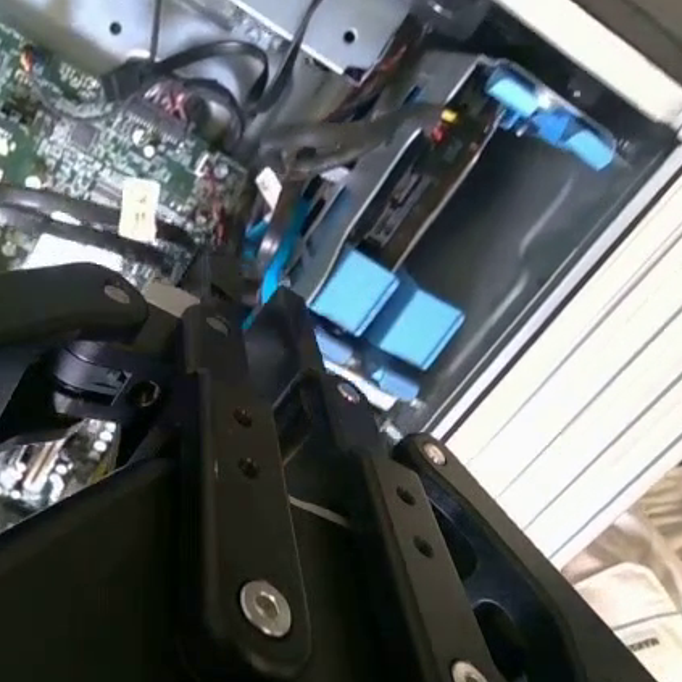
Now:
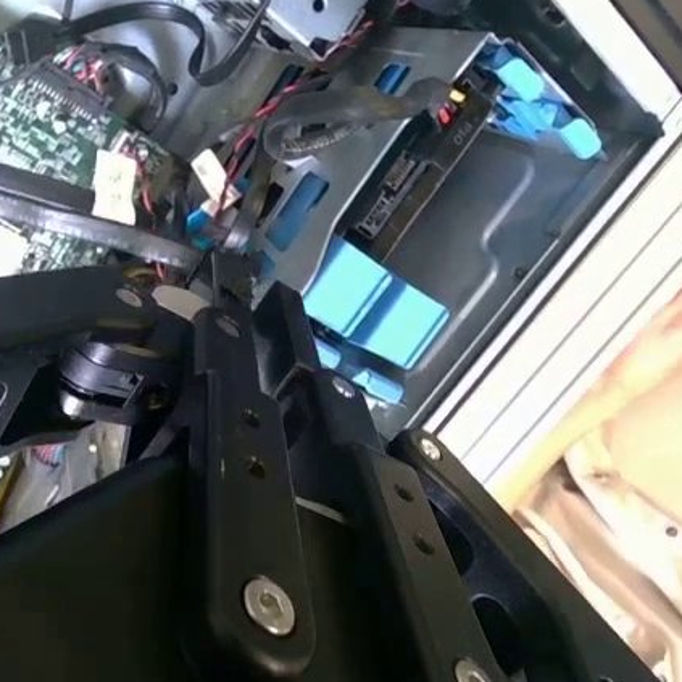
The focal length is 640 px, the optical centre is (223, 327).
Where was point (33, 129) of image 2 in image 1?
[130, 154]
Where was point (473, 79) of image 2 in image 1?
[472, 99]
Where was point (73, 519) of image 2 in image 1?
on the gripper
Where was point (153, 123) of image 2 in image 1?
[234, 144]
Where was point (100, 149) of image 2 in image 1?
[187, 168]
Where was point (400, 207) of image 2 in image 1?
[408, 217]
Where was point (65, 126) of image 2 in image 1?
[155, 150]
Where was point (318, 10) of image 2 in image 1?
[349, 41]
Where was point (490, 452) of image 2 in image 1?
[609, 475]
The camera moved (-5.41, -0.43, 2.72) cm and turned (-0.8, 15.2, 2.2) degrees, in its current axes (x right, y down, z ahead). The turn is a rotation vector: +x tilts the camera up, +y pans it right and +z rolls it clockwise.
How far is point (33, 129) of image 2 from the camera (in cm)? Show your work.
In image 1: (130, 154)
Lens distortion: small
Corrected for the turn = (130, 154) rotated by (0.8, -15.2, -2.2) degrees = (-63, 137)
Parallax in x = -63 - 33 = -96 px
Pixels from centre = -63 - 223 = -286 px
Depth = (focal length · move right - pixels from centre · move ahead) / parallax = (640 · (-5.41) - (-286) · 2.72) / (-96) = (-3462.4 - (-777.92)) / (-96) = -2684.48 / (-96) = 28.0 cm
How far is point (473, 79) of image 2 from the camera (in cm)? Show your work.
In image 1: (472, 99)
Lens distortion: small
Corrected for the turn = (472, 99) rotated by (0.8, -15.2, -2.2) degrees = (283, 97)
Parallax in x = 283 - 473 = -190 px
Pixels from centre = 283 - 223 = 60 px
Depth = (focal length · move right - pixels from centre · move ahead) / parallax = (640 · (-5.41) - 60 · 2.72) / (-190) = (-3462.4 - 163.2) / (-190) = -3625.6 / (-190) = 19.1 cm
